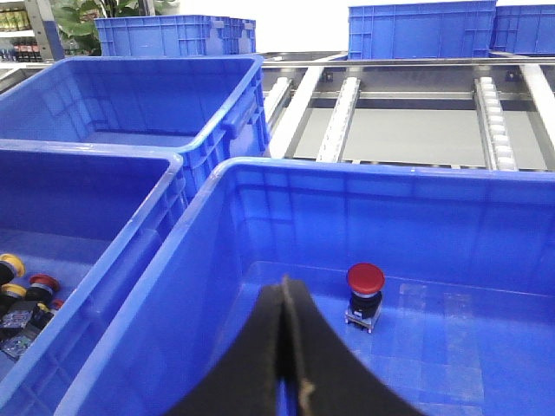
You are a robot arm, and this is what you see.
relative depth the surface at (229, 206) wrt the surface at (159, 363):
13.1 centimeters
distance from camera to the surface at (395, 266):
51.7 centimeters
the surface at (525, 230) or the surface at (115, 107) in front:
the surface at (525, 230)
